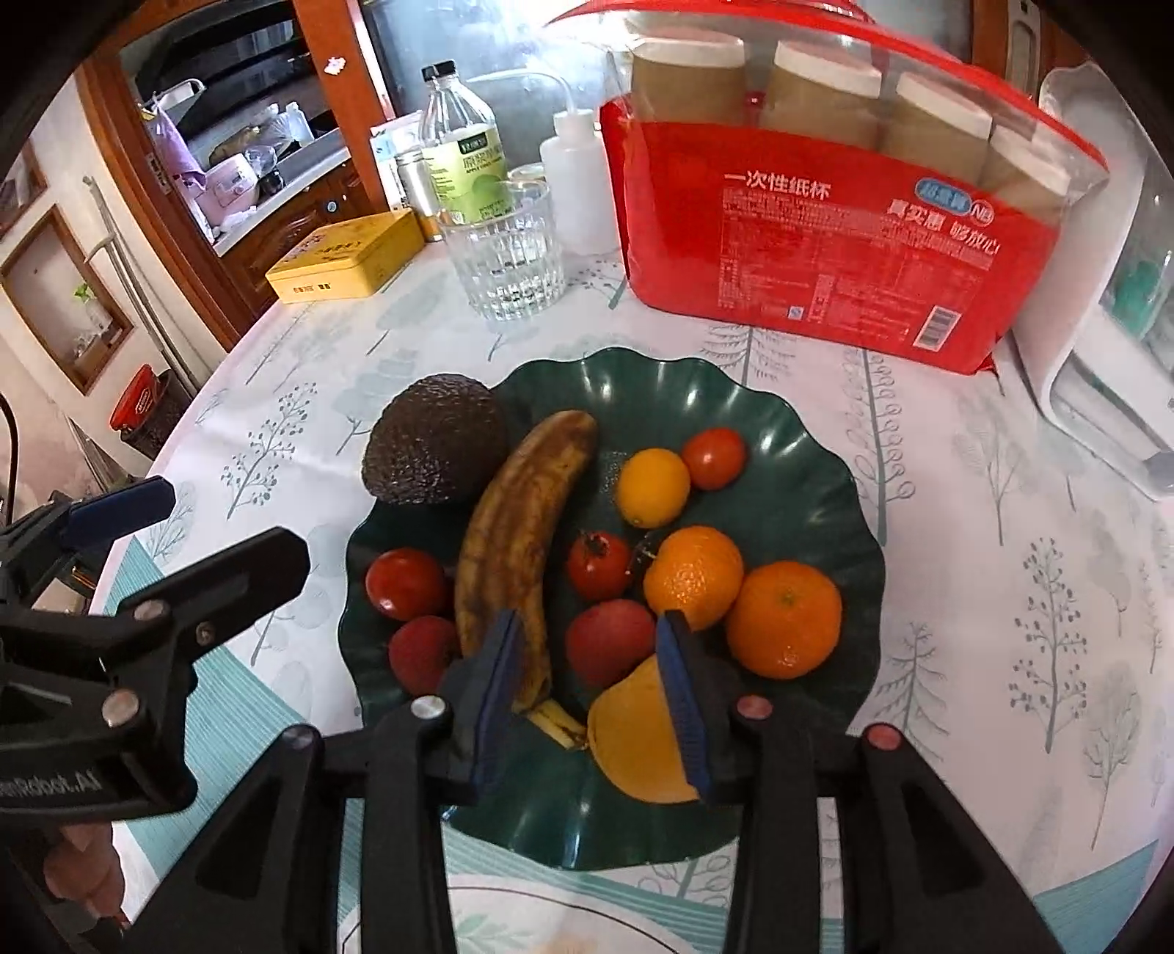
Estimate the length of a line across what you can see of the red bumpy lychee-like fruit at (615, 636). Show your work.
Physical span ~ 3.6 cm
Edge pixels: (570, 666), (651, 613)
Span in pixels = sqrt((651 - 570)**2 + (666 - 613)**2) = 97 px
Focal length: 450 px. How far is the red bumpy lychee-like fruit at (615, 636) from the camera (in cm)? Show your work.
Distance = focal length * physical span / span in pixels = 450 * 3.6 / 97 = 16.7 cm
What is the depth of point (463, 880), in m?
0.14
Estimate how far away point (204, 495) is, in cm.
27.2
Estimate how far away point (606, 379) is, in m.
0.23
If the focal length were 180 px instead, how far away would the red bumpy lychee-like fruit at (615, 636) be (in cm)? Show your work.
Distance = focal length * physical span / span in pixels = 180 * 3.6 / 97 = 6.7 cm
